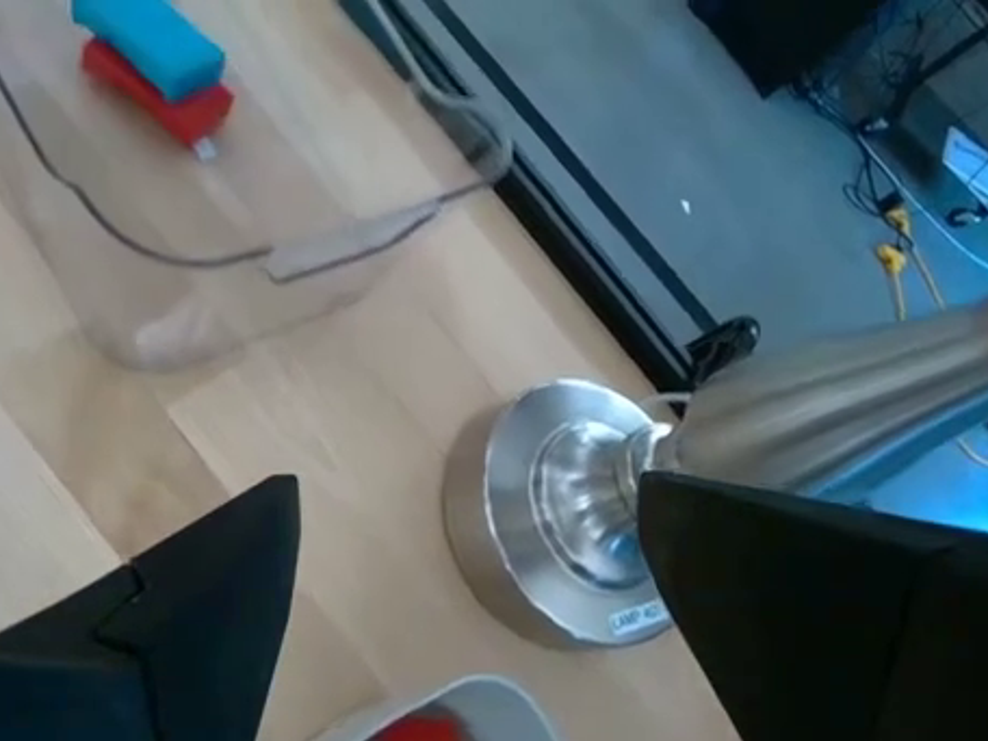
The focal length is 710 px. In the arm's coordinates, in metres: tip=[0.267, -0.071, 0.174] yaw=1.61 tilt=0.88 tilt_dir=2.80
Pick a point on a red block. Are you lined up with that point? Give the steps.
Red block: at (189, 118)
Spot straight below the gripper: (232, 628)
Offset right in the picture ≈ -0.048 m
Offset up in the picture ≈ 0.222 m
Picture right, in the arm's axes = (cos(yaw), sin(yaw)) = (cos(1.61), sin(1.61)) = (-0.039, 0.999)
Picture up, in the arm's axes = (-sin(yaw), cos(yaw)) = (-0.999, -0.039)
Move = offset right · picture right + offset up · picture up = -0.048 · (-0.039, 0.999) + 0.222 · (-0.999, -0.039) = (-0.220, -0.057) m
Target = tip + move = (0.267, -0.071) + (-0.220, -0.057) = (0.047, -0.128) m
Distance to move = √((-0.220)² + (-0.057)²) = 0.227 m
Lined up (within 0.02 m)? 0.227 ≥ 0.02, so no
